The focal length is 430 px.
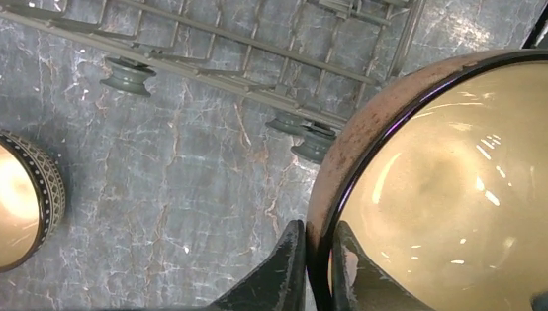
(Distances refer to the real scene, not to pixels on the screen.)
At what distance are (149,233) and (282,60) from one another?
0.604ft

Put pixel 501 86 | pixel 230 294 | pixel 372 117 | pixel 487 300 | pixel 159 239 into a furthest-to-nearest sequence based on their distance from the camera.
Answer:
pixel 159 239 → pixel 487 300 → pixel 501 86 → pixel 372 117 → pixel 230 294

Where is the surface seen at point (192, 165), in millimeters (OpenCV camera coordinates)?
(-65, 9, 357)

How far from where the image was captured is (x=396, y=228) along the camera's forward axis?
0.182 meters

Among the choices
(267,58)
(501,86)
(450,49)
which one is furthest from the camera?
(267,58)

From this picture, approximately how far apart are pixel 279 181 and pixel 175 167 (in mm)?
87

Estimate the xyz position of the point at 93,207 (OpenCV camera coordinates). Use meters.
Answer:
(-0.153, 0.045, 0.384)

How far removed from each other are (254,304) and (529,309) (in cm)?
14.4

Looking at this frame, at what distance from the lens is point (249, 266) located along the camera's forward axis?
14.26 inches

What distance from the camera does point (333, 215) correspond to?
0.117 m

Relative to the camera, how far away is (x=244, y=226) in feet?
1.171

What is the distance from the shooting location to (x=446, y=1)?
29.3 cm

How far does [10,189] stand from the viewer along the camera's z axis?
38.3 cm

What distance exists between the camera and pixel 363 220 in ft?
0.572

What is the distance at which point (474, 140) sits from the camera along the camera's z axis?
17.0 centimetres

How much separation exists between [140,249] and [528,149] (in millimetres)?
319

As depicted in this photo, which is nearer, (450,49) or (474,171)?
(474,171)

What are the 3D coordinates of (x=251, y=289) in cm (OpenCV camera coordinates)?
(-0.4, 2.7, 8.5)

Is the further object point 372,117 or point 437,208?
point 437,208

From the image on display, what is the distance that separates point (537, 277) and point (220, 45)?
10.37 inches

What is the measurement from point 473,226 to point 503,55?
0.297 ft

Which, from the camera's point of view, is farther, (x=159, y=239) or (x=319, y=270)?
(x=159, y=239)

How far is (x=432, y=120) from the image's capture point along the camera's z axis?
164 millimetres
